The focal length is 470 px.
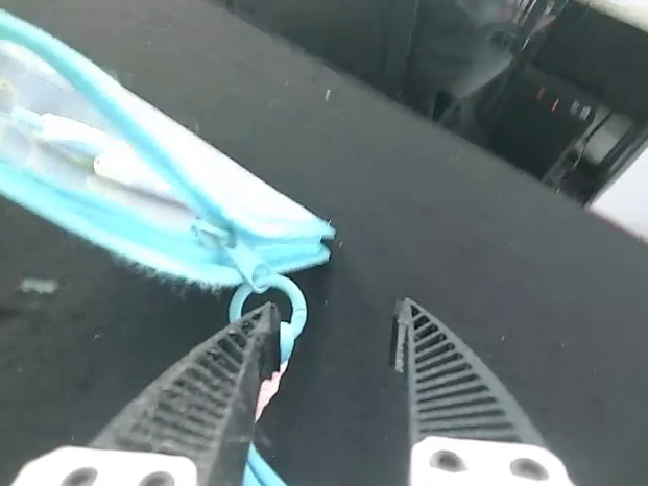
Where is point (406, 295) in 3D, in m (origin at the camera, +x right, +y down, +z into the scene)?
(0.052, 0.033, 0.301)

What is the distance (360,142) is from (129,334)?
23.5 centimetres

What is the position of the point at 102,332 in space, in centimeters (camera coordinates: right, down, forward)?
(-11.2, 4.5, 23.9)

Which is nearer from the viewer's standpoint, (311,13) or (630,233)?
(630,233)

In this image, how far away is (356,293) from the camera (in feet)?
0.961

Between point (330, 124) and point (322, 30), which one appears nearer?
point (330, 124)

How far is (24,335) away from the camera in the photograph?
0.750 ft

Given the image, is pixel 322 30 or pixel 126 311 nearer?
pixel 126 311

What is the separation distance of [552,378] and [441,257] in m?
0.099

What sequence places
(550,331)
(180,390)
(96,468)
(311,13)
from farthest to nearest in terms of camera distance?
(311,13), (550,331), (180,390), (96,468)

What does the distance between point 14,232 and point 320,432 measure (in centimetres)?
19.9

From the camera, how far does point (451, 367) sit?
10.3cm

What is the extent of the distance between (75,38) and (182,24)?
96 millimetres

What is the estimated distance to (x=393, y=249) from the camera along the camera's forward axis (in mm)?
323

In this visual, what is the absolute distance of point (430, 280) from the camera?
31.4cm

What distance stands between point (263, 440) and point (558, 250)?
26.2 centimetres

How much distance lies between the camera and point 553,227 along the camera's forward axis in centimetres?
37.9

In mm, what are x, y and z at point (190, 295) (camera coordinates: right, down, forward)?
(-75, 29, 264)

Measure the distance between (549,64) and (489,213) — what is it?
1078 millimetres

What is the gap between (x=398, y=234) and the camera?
1.094 ft

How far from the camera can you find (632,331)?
0.328 m

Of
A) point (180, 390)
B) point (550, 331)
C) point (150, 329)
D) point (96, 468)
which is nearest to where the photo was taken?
point (96, 468)

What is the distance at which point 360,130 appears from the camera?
400mm
